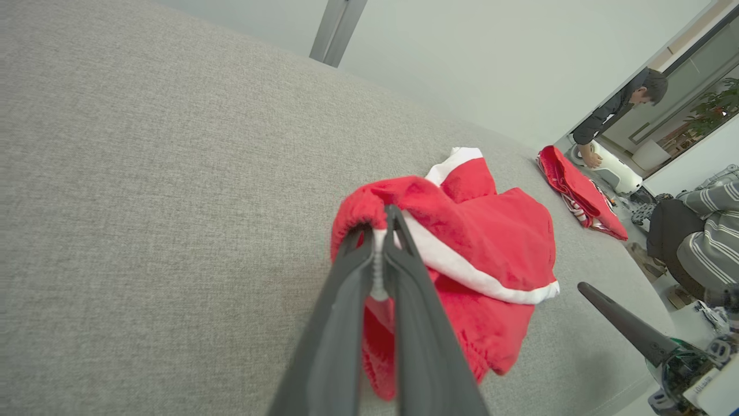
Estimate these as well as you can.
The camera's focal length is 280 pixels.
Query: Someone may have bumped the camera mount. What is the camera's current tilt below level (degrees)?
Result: 45
